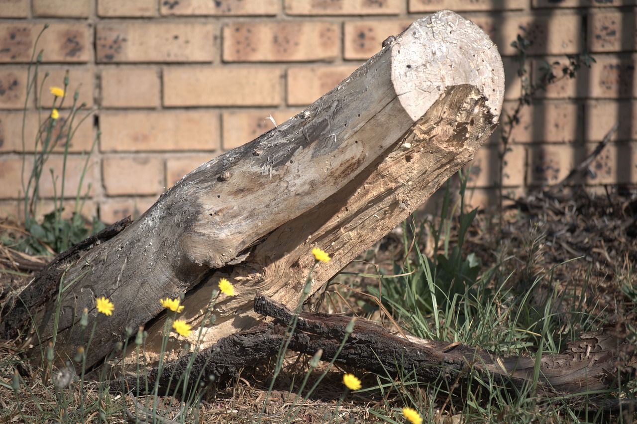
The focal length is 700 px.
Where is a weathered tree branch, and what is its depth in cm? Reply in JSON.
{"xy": [409, 356], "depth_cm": 88.2}
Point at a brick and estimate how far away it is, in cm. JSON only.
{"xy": [159, 130], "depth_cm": 139.7}
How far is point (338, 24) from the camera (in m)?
1.386
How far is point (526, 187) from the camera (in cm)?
146.0
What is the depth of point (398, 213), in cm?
91.2
